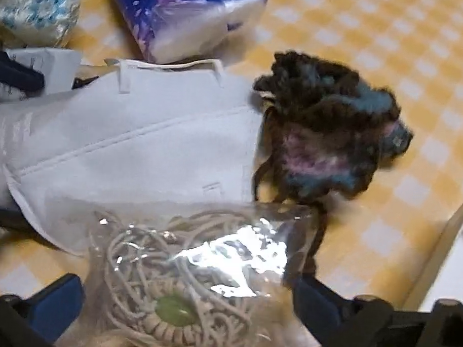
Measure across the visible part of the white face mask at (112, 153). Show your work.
True span: about 14.2 cm
Endpoints: (8, 186), (260, 108)
Apparent span = sqrt((260 - 8)^2 + (186 - 108)^2) = 264 px
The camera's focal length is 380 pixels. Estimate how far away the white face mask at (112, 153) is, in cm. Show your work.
Distance = focal length * true span / apparent span = 380 * 14.2 / 264 = 20.4 cm
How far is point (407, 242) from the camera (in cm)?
18.2
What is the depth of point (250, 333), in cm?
13.6
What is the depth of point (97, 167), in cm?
18.6
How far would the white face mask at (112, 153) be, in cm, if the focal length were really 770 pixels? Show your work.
Distance = focal length * true span / apparent span = 770 * 14.2 / 264 = 41.4 cm
